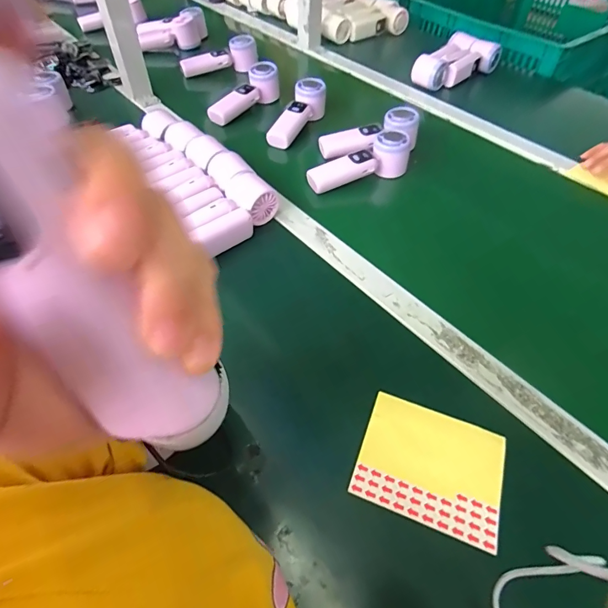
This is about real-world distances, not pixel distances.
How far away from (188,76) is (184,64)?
25 millimetres

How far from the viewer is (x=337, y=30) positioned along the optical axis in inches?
37.44

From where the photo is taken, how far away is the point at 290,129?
2.226 feet

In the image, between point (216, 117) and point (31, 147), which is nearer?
point (31, 147)

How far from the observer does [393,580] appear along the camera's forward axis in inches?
19.63

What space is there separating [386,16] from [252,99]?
52.8cm

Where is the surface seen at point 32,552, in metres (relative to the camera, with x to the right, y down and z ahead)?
(-0.116, 0.106, 0.167)

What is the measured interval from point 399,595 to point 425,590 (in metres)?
0.033

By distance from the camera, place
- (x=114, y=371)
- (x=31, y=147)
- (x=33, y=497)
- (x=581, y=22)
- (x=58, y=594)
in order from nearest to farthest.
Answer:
(x=31, y=147)
(x=114, y=371)
(x=58, y=594)
(x=33, y=497)
(x=581, y=22)

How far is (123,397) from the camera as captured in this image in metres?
0.114

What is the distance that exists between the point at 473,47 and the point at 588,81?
1.578ft

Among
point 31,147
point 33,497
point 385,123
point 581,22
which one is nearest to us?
point 31,147

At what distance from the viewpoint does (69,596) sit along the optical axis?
165mm

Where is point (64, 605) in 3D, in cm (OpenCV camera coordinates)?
(-9.9, 12.5, 16.2)

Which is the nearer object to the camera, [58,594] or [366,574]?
[58,594]

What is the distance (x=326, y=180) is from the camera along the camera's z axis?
594mm

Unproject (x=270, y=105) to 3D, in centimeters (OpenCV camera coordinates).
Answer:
(-6.7, -40.1, 79.0)

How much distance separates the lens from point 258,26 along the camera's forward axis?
1082mm

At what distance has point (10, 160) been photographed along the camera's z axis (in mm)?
82

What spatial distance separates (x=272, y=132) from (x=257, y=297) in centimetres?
30.5

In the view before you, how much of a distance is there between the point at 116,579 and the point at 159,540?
29 millimetres

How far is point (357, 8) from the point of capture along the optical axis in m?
1.038

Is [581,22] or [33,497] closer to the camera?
[33,497]
